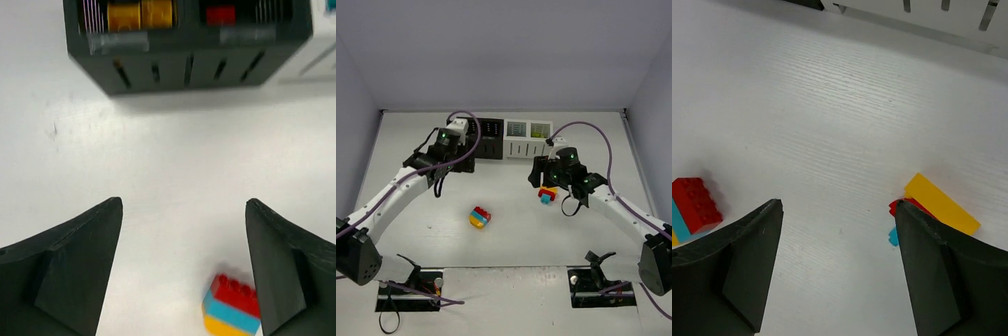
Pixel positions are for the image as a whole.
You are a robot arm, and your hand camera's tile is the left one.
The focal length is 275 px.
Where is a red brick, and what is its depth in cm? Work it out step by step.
Pixel: (220, 14)
Endpoints: (205, 15), (234, 15)
Size in the image = 234 - 205 = 29 px
Real size ~ 3.2 cm
Distance from the camera = focal length * real size / size in the image = 275 * 3.2 / 29 = 30.3 cm
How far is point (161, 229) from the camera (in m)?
0.337
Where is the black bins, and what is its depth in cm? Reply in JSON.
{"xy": [188, 49], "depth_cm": 21.1}
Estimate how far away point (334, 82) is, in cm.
34.9
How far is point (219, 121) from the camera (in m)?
0.340
